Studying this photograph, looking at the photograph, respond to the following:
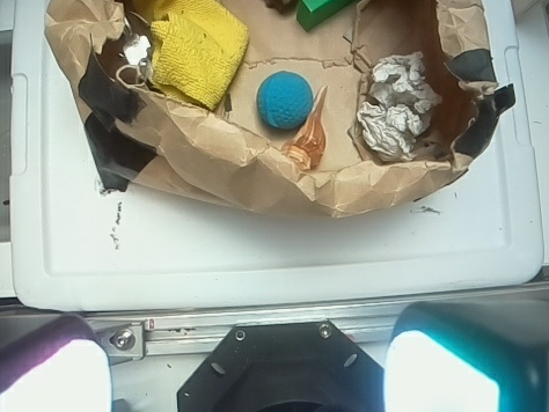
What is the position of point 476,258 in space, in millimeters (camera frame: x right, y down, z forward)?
(157, 41, 305)

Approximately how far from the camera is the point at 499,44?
317 millimetres

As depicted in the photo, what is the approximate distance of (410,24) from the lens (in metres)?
0.311

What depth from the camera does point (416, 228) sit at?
303 millimetres

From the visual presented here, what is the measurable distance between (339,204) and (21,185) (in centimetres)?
24.6

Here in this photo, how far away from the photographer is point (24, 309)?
0.916 ft

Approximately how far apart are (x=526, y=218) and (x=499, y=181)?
0.036 m

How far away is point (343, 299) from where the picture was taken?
29.5 centimetres

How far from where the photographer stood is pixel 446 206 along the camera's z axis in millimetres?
307

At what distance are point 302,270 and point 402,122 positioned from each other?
0.127 m

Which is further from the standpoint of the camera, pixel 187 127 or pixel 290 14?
pixel 290 14

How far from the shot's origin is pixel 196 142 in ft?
0.625

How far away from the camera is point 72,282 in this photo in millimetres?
278

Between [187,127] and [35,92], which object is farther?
[35,92]

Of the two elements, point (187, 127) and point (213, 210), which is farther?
point (213, 210)

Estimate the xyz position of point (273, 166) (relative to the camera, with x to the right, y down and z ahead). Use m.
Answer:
(0.000, -0.020, 0.189)

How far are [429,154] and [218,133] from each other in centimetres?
16.5

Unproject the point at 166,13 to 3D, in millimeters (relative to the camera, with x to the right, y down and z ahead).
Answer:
(-81, -146, 277)

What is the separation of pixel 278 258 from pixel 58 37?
20.6 cm

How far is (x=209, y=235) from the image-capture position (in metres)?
0.290

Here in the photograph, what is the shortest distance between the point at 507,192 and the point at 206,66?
0.832ft
